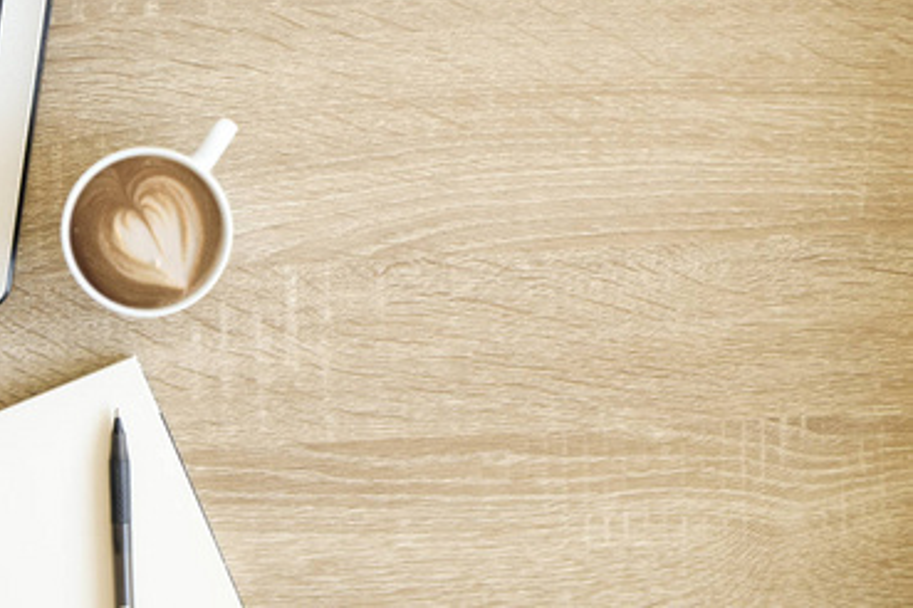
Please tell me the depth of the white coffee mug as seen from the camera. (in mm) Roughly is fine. Roughly 700 mm from the viewpoint.
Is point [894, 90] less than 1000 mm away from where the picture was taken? yep
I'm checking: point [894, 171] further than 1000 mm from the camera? nope
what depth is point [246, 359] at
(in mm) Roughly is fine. That's 743 mm.
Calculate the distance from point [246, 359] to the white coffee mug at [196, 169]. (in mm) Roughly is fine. ~92 mm
